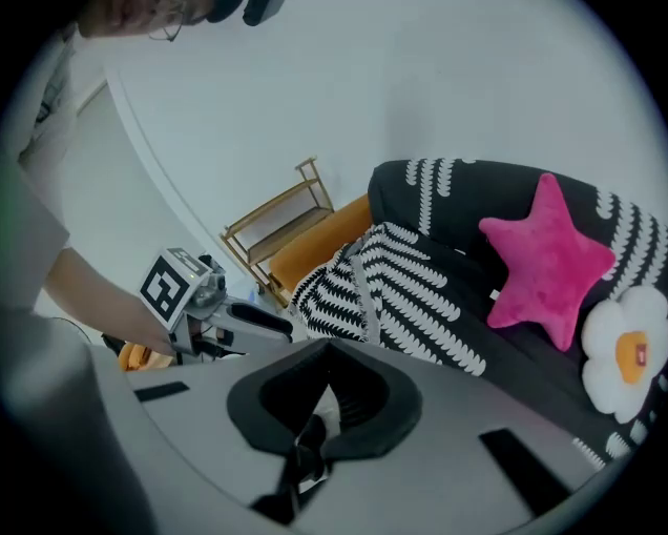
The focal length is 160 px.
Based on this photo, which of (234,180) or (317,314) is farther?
(234,180)

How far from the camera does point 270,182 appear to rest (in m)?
0.989

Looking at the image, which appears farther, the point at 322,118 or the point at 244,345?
the point at 322,118

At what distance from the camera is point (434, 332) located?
0.316 m

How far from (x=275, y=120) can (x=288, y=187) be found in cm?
49.0

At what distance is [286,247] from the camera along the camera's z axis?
2.009 feet

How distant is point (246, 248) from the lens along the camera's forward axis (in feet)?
3.574

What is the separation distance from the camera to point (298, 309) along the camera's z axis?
1.992 feet

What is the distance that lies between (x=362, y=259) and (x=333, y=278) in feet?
0.428

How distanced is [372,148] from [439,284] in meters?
0.622

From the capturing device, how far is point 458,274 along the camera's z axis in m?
0.387

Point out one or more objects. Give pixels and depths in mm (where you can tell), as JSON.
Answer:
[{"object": "wooden rack", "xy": [276, 225], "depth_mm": 1117}, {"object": "pink star pillow", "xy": [549, 261]}, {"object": "black-and-white fern-patterned blanket", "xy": [419, 291], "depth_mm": 404}]

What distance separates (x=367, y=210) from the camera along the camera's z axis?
659 mm

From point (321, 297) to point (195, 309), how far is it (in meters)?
0.396

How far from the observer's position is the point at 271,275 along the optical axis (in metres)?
1.222

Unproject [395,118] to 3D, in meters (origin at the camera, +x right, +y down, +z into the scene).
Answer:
(0.220, -0.524, 0.416)

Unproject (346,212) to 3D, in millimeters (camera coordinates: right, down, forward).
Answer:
(51, -228, 643)

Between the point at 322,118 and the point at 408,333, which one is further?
the point at 322,118
